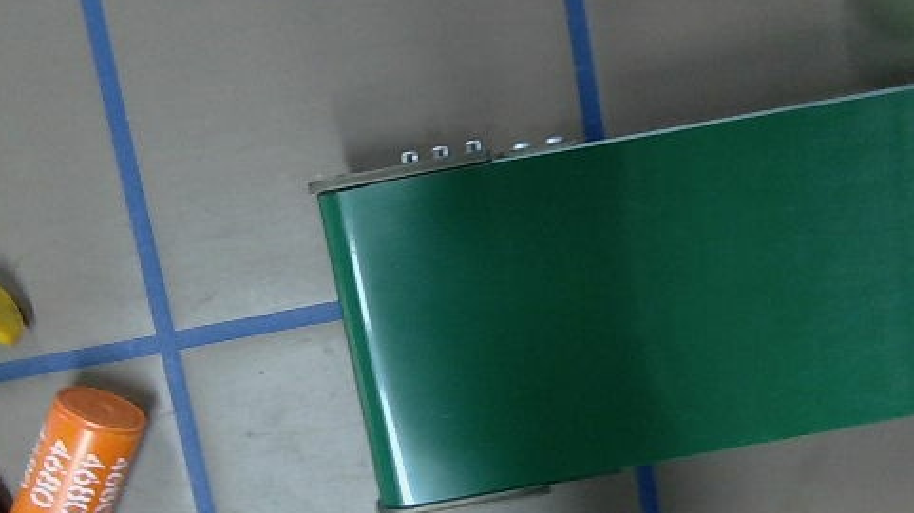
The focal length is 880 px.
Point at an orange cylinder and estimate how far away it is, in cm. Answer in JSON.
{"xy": [88, 439], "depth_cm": 42.5}
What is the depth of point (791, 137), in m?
0.383
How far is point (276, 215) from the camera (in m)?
0.455
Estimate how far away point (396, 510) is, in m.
0.404
